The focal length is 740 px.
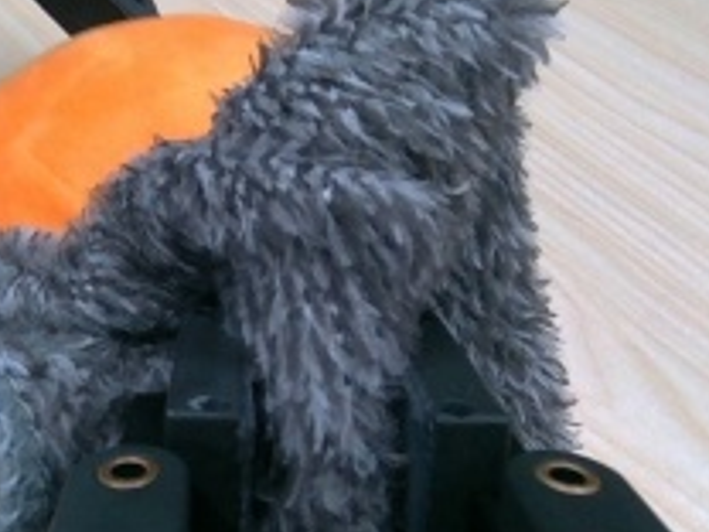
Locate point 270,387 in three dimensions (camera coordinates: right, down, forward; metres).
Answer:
(-0.009, 0.013, 0.080)

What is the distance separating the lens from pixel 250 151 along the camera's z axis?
84 millimetres

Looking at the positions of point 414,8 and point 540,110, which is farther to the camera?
point 540,110

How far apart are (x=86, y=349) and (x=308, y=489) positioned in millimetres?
36

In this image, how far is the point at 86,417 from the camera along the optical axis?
0.088 meters

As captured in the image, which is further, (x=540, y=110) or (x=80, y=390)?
(x=540, y=110)

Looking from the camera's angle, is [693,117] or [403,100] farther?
[693,117]

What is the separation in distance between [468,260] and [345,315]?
0.071 feet

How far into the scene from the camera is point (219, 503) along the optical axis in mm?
72

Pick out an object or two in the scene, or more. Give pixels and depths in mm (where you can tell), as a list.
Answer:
- cloth [363,199]: 81 mm
- ball [56,110]

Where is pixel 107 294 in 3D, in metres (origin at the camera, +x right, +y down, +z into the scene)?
(-0.032, 0.004, 0.093)

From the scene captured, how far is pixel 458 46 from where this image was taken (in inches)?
3.41

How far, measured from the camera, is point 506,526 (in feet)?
0.223

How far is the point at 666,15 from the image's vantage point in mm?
375

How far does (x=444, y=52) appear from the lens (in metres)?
0.086

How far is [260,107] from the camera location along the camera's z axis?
0.086 m

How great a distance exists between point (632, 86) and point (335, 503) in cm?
29.6

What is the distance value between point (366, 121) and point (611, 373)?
0.171m
